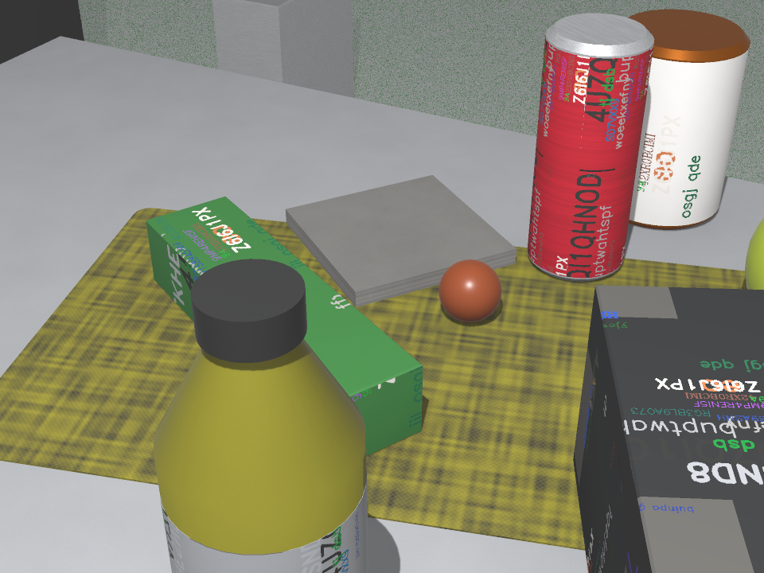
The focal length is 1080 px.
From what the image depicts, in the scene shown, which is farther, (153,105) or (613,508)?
(153,105)

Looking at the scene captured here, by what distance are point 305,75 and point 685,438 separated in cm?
206.4

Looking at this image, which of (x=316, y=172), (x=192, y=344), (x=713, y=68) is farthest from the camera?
(x=316, y=172)

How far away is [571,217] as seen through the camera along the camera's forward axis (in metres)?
0.564

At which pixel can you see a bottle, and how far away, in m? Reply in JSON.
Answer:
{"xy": [260, 438], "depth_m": 0.285}

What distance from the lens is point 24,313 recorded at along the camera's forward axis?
0.565 meters

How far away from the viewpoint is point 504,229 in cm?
63.7

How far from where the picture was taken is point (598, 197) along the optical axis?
55.5cm

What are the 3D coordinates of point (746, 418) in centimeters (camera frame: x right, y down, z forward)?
(11.9, 4.3, 35.3)

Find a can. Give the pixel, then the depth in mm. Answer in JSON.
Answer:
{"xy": [587, 143], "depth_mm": 539}

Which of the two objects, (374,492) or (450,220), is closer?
(374,492)

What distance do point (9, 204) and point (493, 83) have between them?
222.4 centimetres

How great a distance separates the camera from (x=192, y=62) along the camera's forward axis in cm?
290.3

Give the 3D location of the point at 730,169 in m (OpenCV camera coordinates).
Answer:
(0.766, -0.258, 2.379)

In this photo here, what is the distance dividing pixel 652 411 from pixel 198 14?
120.11 inches

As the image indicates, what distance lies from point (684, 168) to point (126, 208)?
0.329m

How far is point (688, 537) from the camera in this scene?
0.309 meters

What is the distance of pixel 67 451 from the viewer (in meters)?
0.475

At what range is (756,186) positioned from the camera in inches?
26.80
